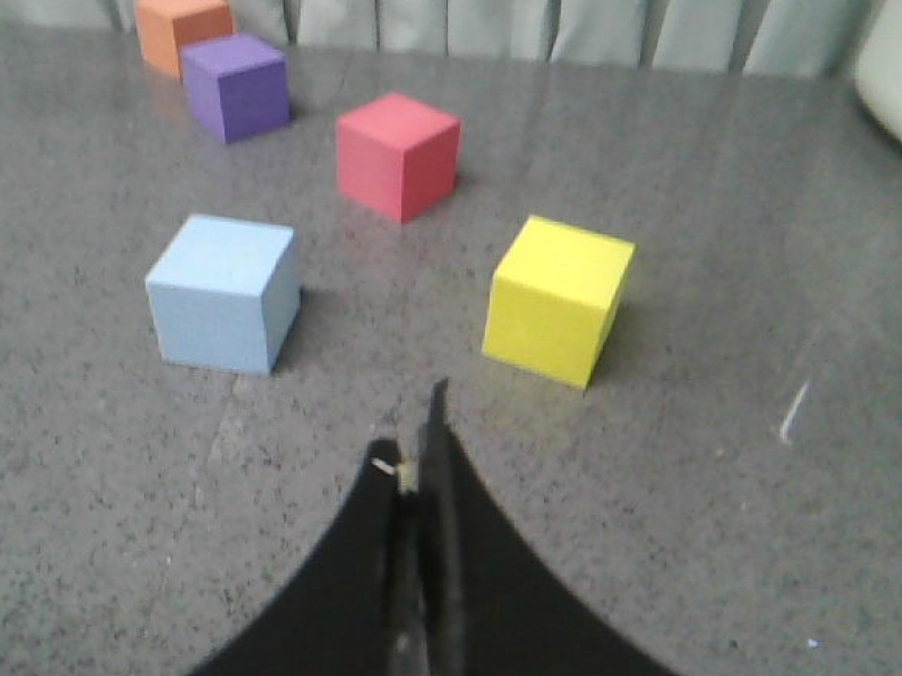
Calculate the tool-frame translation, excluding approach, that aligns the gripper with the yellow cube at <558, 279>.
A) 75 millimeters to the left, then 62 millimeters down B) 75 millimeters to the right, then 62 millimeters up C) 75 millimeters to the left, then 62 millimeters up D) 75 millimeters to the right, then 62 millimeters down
D)
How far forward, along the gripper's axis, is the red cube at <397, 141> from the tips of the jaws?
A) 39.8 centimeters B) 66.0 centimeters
A)
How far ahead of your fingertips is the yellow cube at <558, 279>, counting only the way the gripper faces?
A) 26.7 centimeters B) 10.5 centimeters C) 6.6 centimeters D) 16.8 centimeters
A)
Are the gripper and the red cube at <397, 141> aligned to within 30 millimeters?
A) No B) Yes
B)
